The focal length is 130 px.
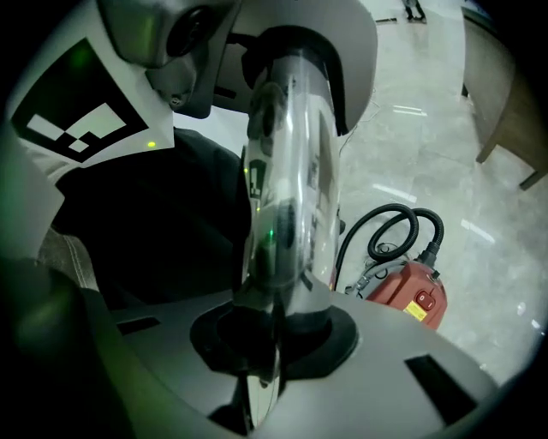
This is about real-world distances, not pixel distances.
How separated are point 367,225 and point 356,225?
0.202ft

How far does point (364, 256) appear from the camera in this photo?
1.956 ft

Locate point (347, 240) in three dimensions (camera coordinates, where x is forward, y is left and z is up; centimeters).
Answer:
(67.1, -40.8, -11.8)

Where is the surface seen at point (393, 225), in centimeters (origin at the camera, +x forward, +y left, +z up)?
(53.7, -61.8, -2.9)

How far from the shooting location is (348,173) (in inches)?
29.54

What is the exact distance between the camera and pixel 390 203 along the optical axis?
55.9 cm

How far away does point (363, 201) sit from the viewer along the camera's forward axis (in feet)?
2.17

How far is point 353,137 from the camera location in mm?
774

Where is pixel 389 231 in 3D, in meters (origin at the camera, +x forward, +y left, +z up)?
(0.546, -0.595, -0.060)

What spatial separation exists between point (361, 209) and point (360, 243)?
19.4 centimetres

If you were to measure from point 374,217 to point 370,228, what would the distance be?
0.07m

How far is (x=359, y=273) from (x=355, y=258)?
85 millimetres

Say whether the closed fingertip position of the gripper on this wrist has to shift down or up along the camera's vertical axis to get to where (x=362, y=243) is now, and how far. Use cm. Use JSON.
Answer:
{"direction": "down", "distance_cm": 7.4}

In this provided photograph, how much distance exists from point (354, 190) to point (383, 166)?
0.790 ft

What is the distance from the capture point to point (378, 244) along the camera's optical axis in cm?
56.4

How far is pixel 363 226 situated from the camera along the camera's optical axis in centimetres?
63.9

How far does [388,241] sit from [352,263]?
22.4cm

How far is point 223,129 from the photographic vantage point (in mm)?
1348

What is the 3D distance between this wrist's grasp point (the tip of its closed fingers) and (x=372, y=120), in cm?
123.3

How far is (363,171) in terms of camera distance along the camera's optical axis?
690 millimetres
